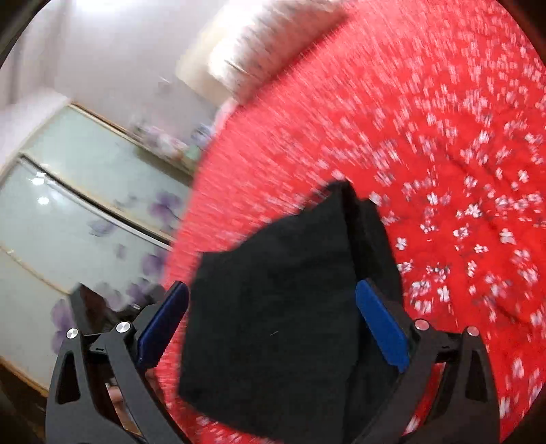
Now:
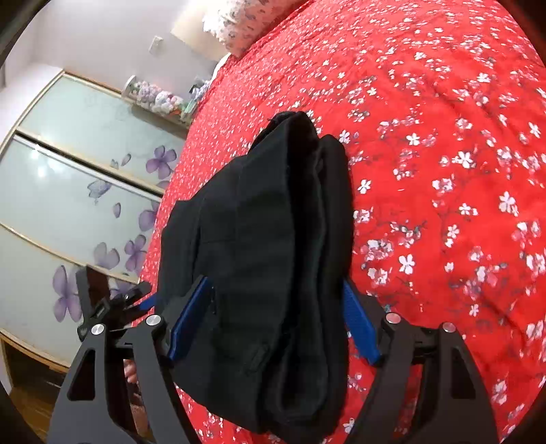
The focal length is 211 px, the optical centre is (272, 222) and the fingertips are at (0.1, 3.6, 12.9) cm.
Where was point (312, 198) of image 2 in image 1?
[366, 256]
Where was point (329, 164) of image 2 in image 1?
[373, 226]
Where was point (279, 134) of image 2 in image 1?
[335, 201]
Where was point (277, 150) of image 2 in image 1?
[337, 216]
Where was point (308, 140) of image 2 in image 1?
[353, 206]
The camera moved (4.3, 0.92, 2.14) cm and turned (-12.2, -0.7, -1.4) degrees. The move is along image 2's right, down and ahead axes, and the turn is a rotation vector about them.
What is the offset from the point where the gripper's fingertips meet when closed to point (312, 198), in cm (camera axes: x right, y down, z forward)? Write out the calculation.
Same point in image 1: (366, 256)
Lens distortion: too large to triangulate
Depth ≈ 12.0 cm
Right of the camera = (x - centre x) * depth / focal length = (312 - 272) * 12.0 / 211 = 2.3 cm
Down from the camera = (y - centre y) * depth / focal length = (198 - 222) * 12.0 / 211 = -1.4 cm
From the fingertips = (right, down, depth) - fingertips = (2.3, -1.4, 12.0) - (0.1, 3.6, 12.9) = (2.2, -5.0, -0.9) cm
Between the fingers? no
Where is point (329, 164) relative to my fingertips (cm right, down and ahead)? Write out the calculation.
Same point in image 1: (373, 226)
Lens distortion: too large to triangulate
Depth ≈ 13.1 cm
Right of the camera ≈ 3.7 cm
Down from the camera ≈ -3.8 cm
From the fingertips = (right, down, depth) - fingertips = (3.7, -3.8, 13.1) - (0.1, 3.6, 12.9) = (3.6, -7.4, 0.2) cm
Between the fingers? no
